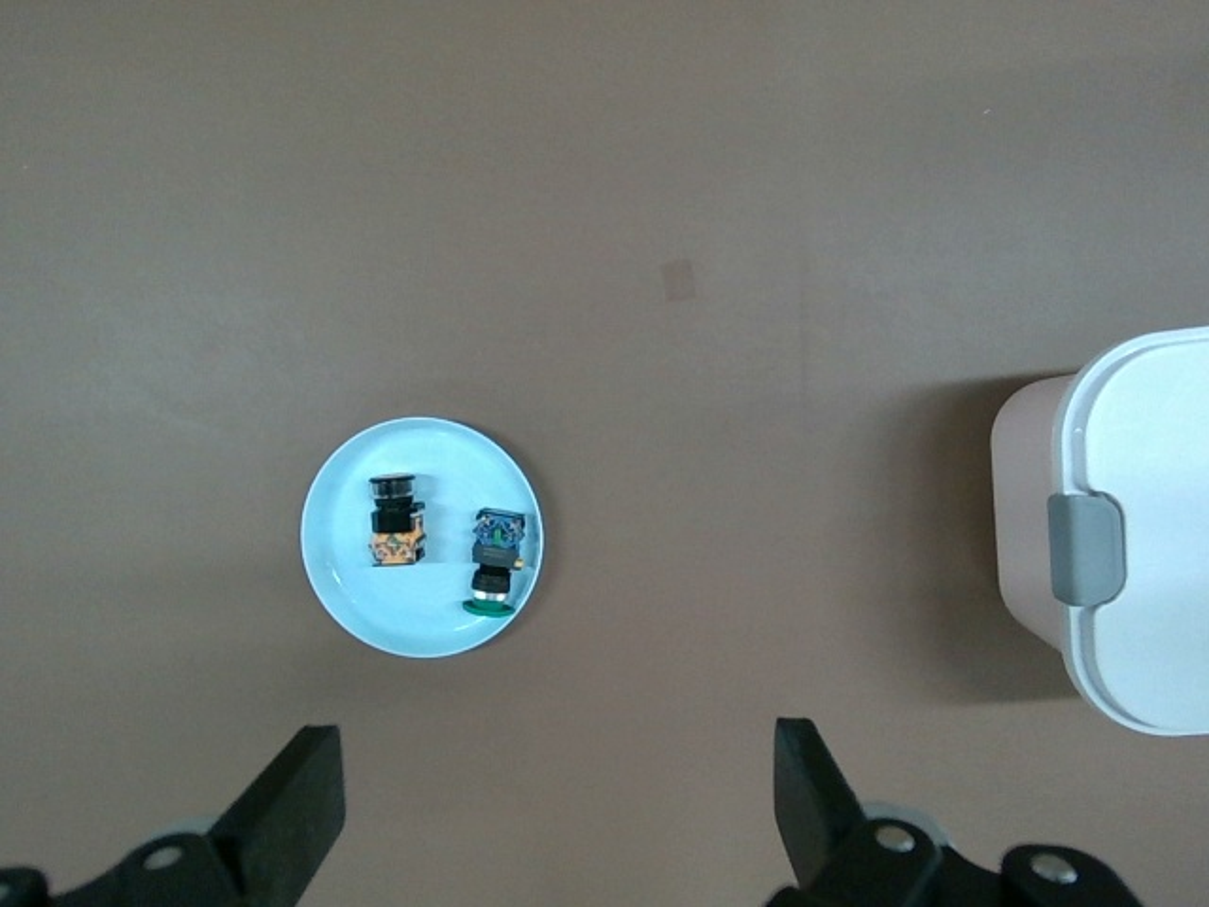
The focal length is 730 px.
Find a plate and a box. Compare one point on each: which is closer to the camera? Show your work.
Plate: pixel (441, 452), depth ~ 56.5 cm
Box: pixel (1134, 531), depth ~ 41.2 cm
Compare the depths: 41.2 < 56.5
Answer: box
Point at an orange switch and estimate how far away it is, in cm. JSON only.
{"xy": [395, 526], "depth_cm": 54.0}
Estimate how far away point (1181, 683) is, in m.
0.417
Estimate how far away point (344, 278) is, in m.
0.558
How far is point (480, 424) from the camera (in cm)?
56.5
